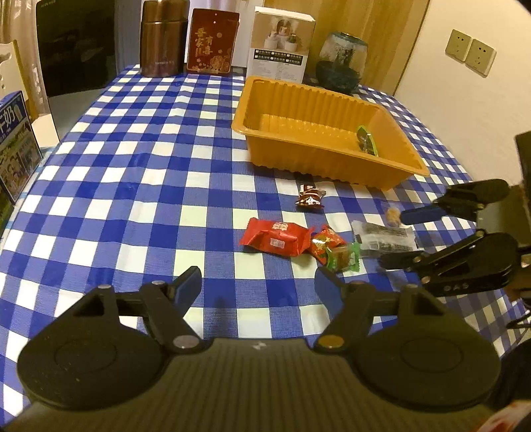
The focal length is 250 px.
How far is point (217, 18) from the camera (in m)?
0.42
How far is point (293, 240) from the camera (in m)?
0.22
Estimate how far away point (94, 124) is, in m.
0.33
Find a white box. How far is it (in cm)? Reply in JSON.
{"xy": [281, 36], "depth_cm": 44.0}
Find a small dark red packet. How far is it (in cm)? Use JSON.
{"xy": [286, 239], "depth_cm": 22.0}
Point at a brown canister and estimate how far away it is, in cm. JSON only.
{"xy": [165, 20], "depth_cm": 39.2}
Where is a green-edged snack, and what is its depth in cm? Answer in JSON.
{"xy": [343, 257], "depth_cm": 23.1}
